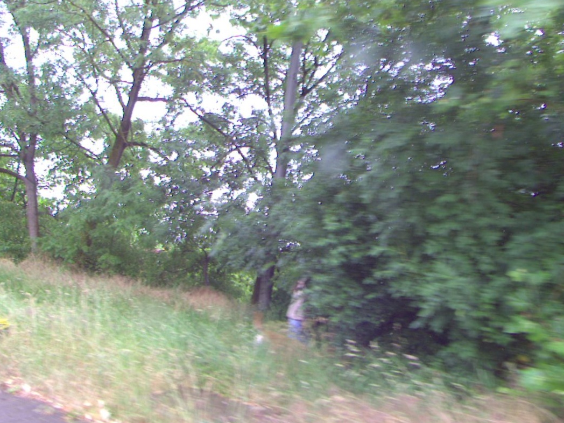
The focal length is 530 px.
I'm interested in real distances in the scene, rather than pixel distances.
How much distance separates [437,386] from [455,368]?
17.6 ft

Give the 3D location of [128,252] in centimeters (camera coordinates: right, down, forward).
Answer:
(-469, 121, 1615)

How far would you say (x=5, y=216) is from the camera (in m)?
15.9

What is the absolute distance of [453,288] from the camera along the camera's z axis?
3.94 metres

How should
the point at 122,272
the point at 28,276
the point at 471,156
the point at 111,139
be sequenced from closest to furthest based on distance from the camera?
the point at 471,156 < the point at 28,276 < the point at 122,272 < the point at 111,139

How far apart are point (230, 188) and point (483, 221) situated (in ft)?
35.8

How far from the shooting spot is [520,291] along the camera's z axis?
4.24 metres

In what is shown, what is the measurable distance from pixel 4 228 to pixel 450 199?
1456 centimetres

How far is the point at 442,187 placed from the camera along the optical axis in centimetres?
430

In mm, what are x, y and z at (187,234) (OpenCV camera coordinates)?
(-2441, 575, 13569)

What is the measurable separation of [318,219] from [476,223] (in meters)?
1.72

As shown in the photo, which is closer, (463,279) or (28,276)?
(463,279)

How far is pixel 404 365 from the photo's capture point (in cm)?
558

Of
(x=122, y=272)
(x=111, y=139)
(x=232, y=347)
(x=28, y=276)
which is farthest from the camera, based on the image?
(x=111, y=139)

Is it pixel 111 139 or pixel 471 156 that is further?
pixel 111 139

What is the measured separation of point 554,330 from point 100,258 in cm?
1527

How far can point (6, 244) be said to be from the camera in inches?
592

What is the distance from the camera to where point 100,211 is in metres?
13.6

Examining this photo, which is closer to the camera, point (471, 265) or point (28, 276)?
point (471, 265)

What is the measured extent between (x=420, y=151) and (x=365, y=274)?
5.33 feet

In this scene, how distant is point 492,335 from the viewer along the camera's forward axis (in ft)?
13.1

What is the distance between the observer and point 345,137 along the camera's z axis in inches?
185

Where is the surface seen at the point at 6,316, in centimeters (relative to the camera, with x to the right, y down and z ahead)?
(-299, 109, 562)
